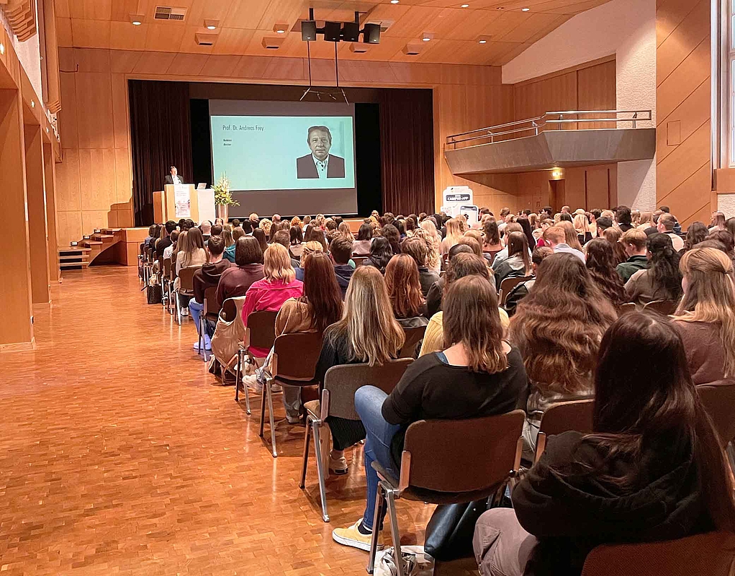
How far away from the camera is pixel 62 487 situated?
420cm

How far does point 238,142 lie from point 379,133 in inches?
196

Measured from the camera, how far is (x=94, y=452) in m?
4.79

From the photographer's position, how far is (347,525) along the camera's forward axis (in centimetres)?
362

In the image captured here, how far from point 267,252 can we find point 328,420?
204 cm

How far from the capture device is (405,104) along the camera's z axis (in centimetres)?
2384

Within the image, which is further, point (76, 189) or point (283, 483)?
point (76, 189)

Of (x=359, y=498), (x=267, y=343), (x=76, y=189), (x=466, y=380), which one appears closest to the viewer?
(x=466, y=380)

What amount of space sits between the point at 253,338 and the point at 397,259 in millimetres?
1397

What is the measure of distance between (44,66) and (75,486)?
11.7 meters

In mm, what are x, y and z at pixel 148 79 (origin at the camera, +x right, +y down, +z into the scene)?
(-6127, -5834, 20453)

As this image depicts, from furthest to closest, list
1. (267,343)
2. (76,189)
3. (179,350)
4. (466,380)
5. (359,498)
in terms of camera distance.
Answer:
(76,189) > (179,350) > (267,343) > (359,498) > (466,380)

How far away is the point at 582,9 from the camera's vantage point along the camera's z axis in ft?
63.5

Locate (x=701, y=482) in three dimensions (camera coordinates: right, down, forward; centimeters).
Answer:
(77, 45, 169)

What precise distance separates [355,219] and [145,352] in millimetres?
15348

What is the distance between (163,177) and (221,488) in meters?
18.3

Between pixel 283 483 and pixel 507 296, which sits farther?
pixel 507 296

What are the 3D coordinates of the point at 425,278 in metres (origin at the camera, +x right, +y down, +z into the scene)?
(0.44, -0.07, 5.60)

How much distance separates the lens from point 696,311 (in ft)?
11.6

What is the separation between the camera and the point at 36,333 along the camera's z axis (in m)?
9.43

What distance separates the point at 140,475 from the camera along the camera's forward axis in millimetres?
4367

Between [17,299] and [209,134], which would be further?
[209,134]

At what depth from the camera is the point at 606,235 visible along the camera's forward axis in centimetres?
695
